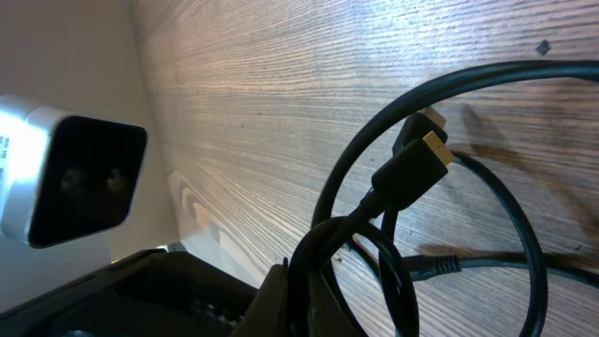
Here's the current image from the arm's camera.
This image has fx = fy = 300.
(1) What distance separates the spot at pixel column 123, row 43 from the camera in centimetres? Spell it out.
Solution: Sixty-seven centimetres.
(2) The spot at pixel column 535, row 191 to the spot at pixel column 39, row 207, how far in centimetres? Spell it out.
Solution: Nineteen centimetres.
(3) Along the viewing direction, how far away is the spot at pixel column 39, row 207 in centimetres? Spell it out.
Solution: Nine centimetres.
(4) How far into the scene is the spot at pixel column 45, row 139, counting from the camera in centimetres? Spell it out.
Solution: Nine centimetres.
